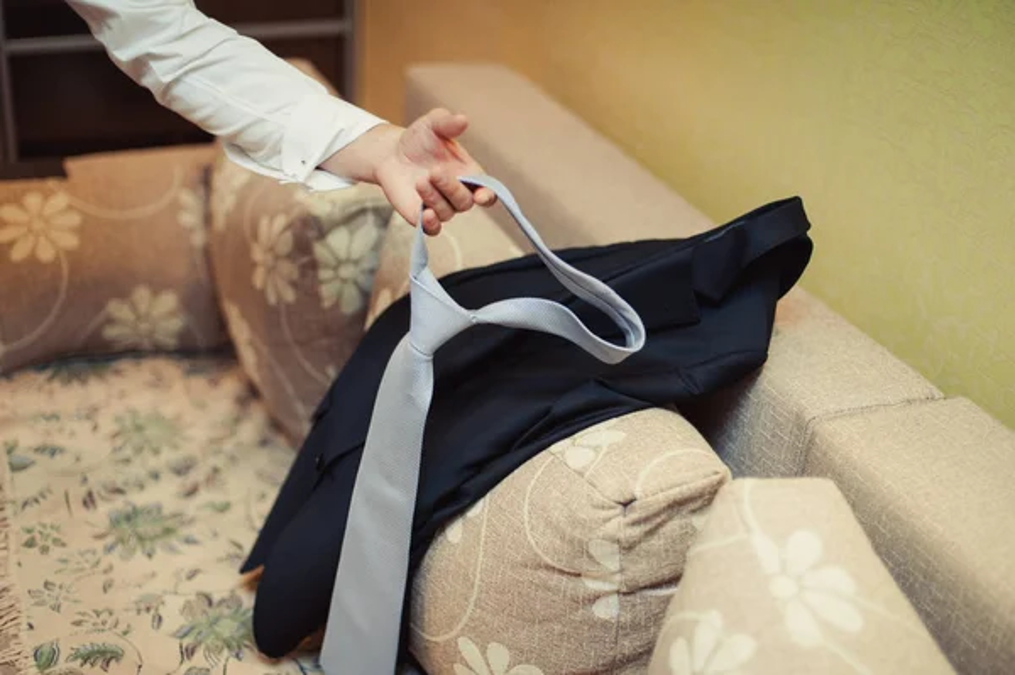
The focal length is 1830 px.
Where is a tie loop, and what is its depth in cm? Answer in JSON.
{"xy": [518, 310], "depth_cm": 165.4}
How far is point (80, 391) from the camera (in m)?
2.23
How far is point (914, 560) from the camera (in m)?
1.52
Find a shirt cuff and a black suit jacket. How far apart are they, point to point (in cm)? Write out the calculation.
Shirt cuff: at (312, 142), depth ≈ 186.8 cm
Black suit jacket: at (523, 391), depth ≈ 171.8 cm
Gap across the image ≈ 32.9 cm
Depth gap = 186.8 − 171.8 = 15.0 cm
Distance = √(gap across the image² + depth gap²) = √(32.9² + 15.0²) = 36.2 cm
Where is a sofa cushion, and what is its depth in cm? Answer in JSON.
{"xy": [295, 279], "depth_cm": 210.8}
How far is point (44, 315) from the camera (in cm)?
222.9
